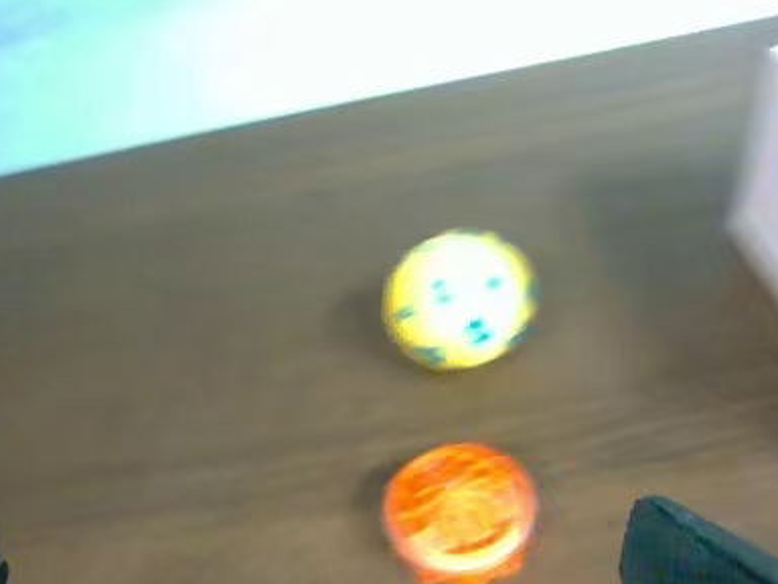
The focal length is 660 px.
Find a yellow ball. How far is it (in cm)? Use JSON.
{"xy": [462, 295], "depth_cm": 29.0}
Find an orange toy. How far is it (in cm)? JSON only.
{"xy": [462, 495], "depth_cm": 24.5}
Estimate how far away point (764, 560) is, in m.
0.07
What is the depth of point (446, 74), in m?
0.59
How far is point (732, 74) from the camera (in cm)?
49.3
